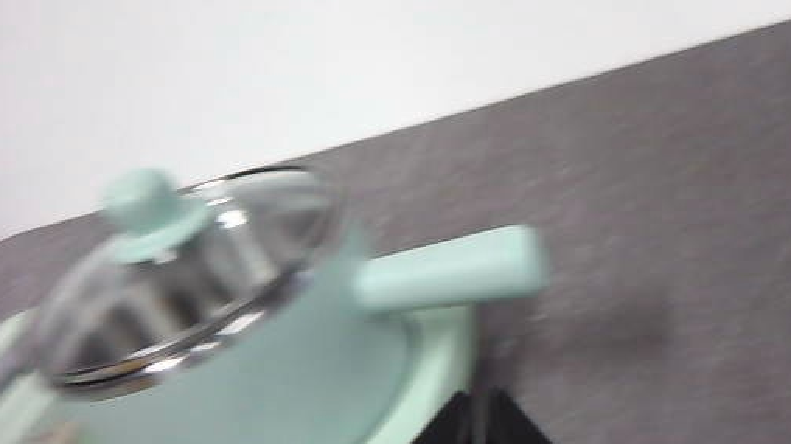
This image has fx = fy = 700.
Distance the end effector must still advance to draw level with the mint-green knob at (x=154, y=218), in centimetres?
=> 18.6 cm
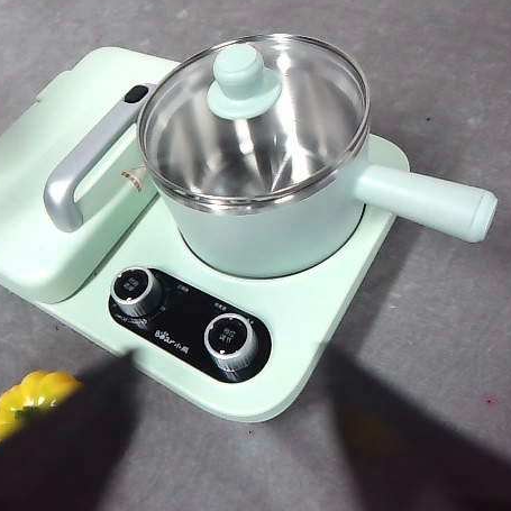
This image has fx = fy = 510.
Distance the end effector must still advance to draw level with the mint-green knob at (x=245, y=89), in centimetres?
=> 22.0 cm
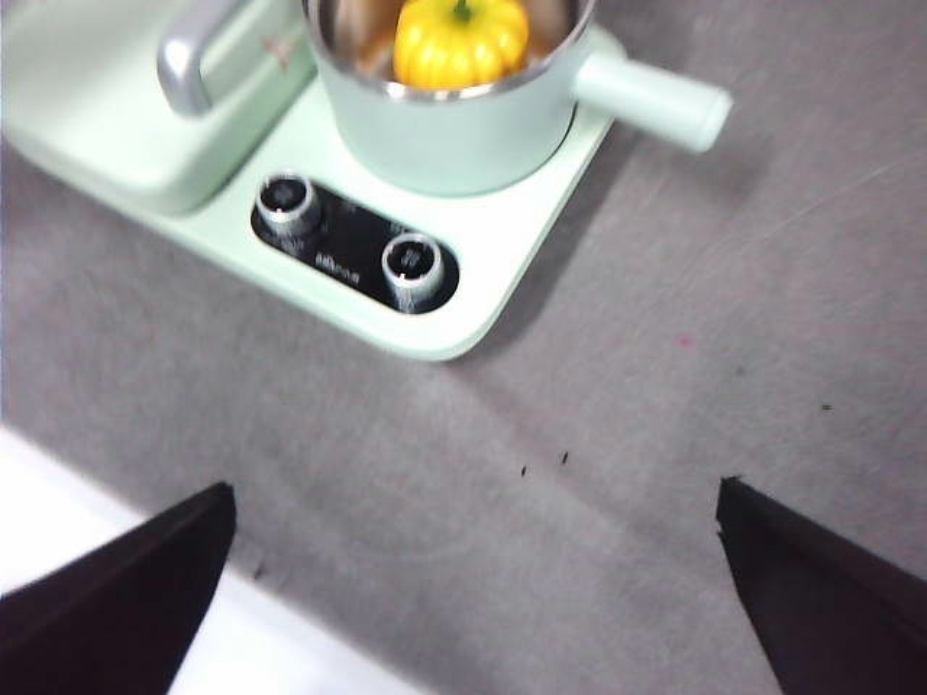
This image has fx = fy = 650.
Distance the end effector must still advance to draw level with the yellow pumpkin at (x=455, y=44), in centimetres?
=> 30.1 cm
